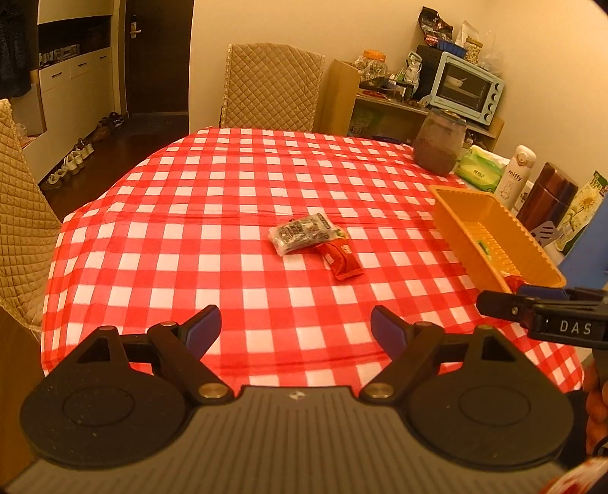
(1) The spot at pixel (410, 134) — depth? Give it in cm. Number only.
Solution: 151.1
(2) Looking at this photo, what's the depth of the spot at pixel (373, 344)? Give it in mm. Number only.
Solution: 297
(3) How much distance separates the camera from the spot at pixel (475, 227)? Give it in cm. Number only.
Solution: 51.5
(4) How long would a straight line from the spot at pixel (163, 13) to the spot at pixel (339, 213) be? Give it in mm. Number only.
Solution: 2994
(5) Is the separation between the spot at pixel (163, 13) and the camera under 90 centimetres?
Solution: no
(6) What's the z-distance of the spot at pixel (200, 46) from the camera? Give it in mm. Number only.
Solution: 1109
